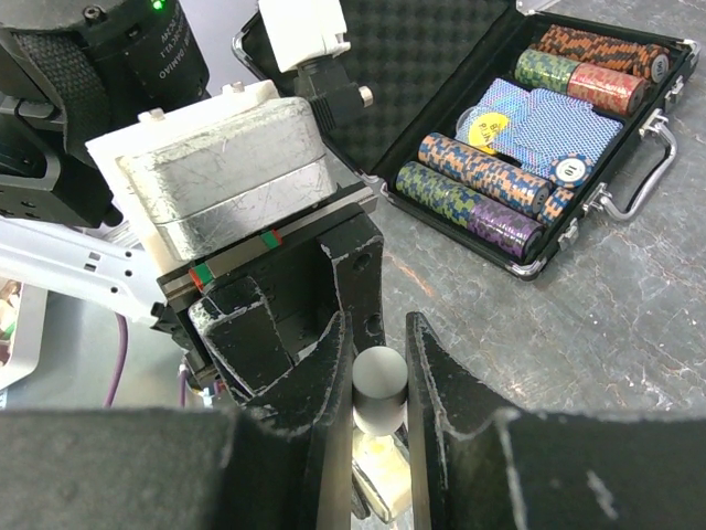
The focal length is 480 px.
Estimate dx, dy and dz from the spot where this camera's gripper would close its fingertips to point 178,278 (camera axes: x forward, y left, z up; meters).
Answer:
(0.007, 0.065, 0.013)

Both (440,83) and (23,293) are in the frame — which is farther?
(23,293)

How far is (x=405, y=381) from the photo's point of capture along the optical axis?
0.385 feet

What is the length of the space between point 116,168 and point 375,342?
0.110 meters

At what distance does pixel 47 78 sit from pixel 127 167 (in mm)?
77

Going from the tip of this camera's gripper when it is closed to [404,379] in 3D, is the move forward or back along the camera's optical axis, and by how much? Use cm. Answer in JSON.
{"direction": "back", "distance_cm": 3.2}

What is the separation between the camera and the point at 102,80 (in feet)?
0.512

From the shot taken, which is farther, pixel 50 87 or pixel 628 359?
pixel 628 359

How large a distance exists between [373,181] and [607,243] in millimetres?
262

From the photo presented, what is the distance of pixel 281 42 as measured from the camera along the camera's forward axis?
0.121 meters

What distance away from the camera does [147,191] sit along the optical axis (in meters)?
0.100

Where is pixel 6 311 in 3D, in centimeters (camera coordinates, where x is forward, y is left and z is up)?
(75.1, 51.9, -7.1)

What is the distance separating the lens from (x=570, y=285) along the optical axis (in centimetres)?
44.0

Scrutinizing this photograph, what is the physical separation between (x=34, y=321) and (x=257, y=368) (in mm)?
713

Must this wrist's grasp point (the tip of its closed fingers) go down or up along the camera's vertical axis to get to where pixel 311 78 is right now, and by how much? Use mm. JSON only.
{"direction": "up", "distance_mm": 63}

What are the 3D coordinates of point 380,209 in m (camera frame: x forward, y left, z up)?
(0.580, -0.034, 0.068)

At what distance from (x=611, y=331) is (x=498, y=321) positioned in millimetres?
102

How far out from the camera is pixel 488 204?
46.4cm

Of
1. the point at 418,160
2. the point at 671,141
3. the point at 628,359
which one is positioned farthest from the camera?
the point at 418,160

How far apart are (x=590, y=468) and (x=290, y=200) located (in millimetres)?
93

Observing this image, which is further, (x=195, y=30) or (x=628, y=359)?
(x=195, y=30)

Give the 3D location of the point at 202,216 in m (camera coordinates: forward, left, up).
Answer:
(0.103, 0.032, 0.010)

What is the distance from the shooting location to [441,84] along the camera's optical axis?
56.8cm

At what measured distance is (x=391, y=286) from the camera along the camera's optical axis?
52.9 cm

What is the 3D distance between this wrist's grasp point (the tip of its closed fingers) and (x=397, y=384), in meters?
0.035

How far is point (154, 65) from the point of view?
0.162m

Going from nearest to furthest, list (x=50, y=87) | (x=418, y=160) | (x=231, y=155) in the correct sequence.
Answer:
1. (x=231, y=155)
2. (x=50, y=87)
3. (x=418, y=160)
